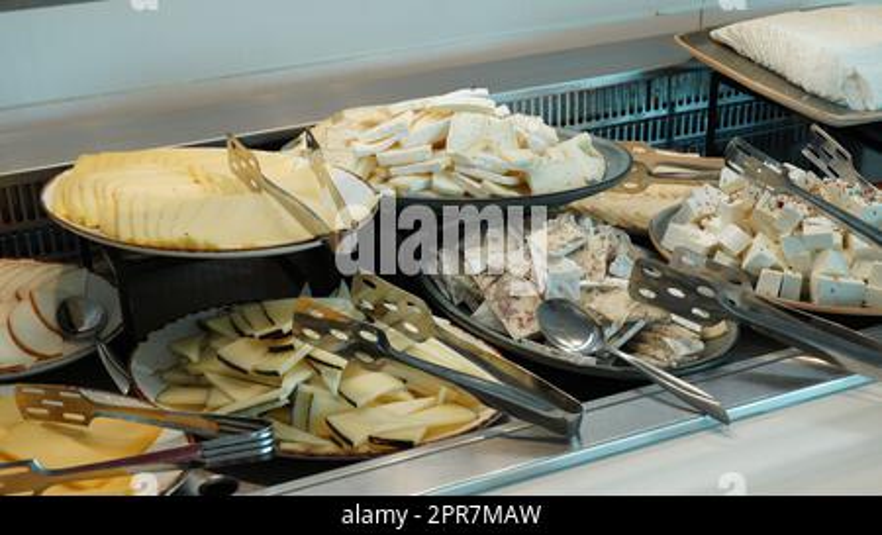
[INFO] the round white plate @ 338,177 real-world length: 0.27 m
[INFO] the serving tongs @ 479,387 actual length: 0.24 m
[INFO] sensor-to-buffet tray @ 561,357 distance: 1.44 m
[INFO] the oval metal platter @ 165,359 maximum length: 0.31 m
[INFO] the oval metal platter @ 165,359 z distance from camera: 1.47 m
